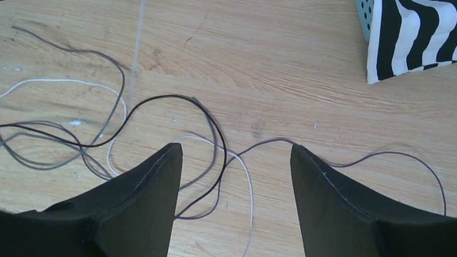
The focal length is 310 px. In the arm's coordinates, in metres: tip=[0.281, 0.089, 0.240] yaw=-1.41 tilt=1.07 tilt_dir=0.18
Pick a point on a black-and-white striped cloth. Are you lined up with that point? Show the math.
Black-and-white striped cloth: at (434, 20)
Spot straight below the gripper: (247, 166)
Error right in the picture ≈ 0.196 m
Error up in the picture ≈ 0.144 m
Picture right, in the arm's axes = (cos(yaw), sin(yaw)) = (cos(-1.41), sin(-1.41)) = (0.160, -0.987)
Picture up, in the arm's axes = (-sin(yaw), cos(yaw)) = (0.987, 0.160)
Move = error right × picture right + error up × picture up = 0.196 × (0.160, -0.987) + 0.144 × (0.987, 0.160) = (0.173, -0.170) m
New position = tip + move = (0.281, 0.089) + (0.173, -0.170) = (0.454, -0.081) m
Distance to move = √(0.173² + (-0.170)²) = 0.243 m
Lined up (within 0.02 m)? 0.243 ≥ 0.02, so no
